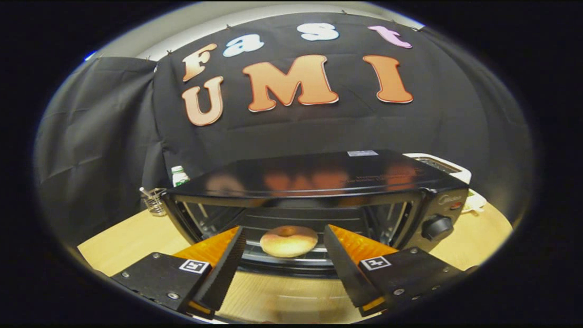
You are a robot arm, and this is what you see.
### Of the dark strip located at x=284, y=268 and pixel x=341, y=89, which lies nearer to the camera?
the dark strip located at x=284, y=268

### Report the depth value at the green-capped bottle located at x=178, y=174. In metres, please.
roughly 0.332 meters

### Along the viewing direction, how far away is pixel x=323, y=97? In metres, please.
roughly 0.578 meters

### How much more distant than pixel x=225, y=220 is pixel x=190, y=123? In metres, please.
roughly 0.347 meters

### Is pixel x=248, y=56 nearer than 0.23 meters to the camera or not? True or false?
false

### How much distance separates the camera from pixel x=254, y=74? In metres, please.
roughly 0.565 meters

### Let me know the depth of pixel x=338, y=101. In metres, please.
roughly 0.570 meters

